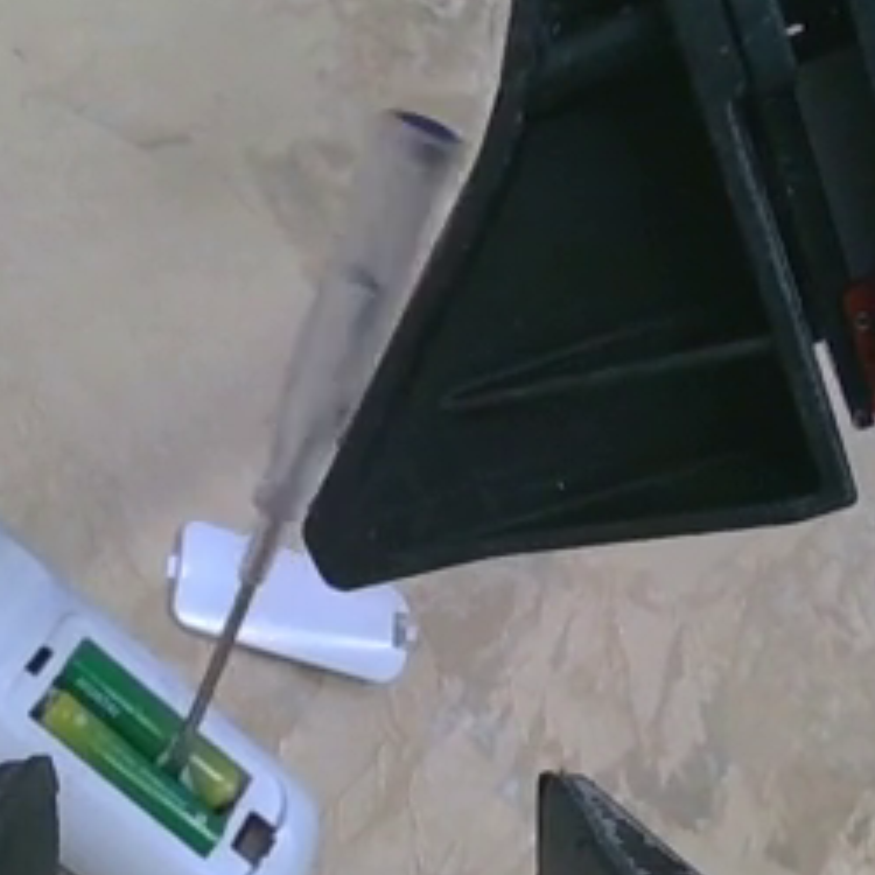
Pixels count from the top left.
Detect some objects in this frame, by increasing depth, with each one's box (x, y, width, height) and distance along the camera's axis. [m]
- green battery: [35, 686, 189, 168]; 0.260 m
- green battery: [52, 640, 196, 172]; 0.265 m

